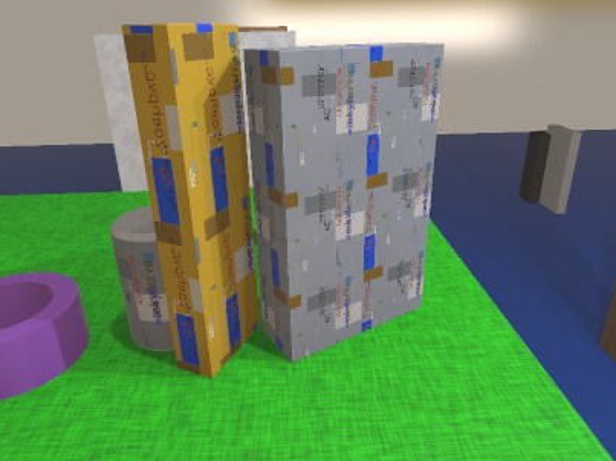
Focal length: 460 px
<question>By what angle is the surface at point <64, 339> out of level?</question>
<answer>around 90°</answer>
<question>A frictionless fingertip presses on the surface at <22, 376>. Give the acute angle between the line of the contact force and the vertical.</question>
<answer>around 90°</answer>
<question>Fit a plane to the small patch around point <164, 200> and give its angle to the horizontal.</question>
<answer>around 90°</answer>
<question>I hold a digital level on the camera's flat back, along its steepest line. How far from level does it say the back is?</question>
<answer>around 66°</answer>
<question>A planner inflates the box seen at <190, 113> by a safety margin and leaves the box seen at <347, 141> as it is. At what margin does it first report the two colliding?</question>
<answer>around 7 mm</answer>
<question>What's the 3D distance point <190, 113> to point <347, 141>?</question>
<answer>around 112 mm</answer>
